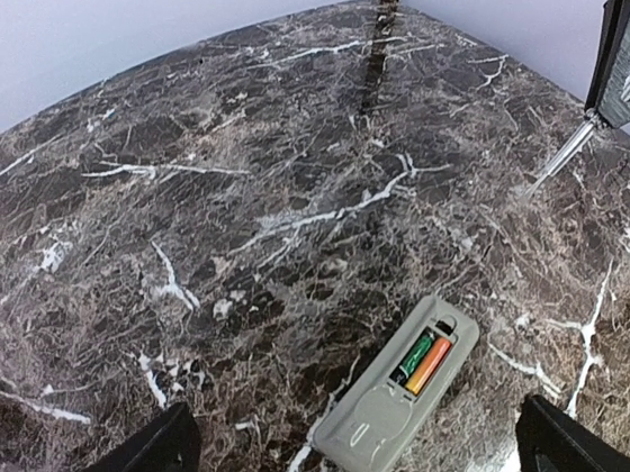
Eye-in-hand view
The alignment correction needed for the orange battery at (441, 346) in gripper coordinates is 0.06 m right and 0.08 m down.
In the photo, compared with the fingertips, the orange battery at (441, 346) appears higher.
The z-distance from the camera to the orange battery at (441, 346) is 0.24 m.
